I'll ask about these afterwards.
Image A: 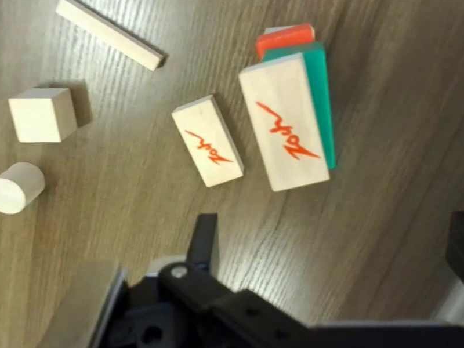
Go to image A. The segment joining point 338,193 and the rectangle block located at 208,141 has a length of 10.7 cm.
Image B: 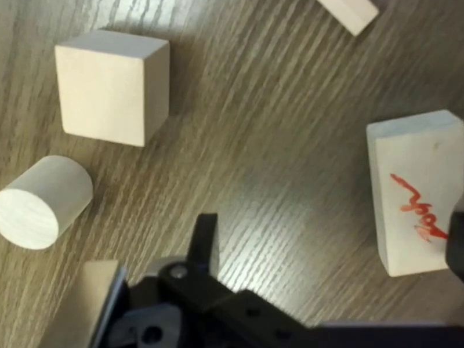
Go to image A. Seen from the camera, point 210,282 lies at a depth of 10.9 cm.
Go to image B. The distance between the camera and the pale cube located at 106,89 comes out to 14.0 cm.
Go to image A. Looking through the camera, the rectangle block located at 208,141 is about 29.5 cm away.
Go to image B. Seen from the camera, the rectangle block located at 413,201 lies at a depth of 14.7 cm.
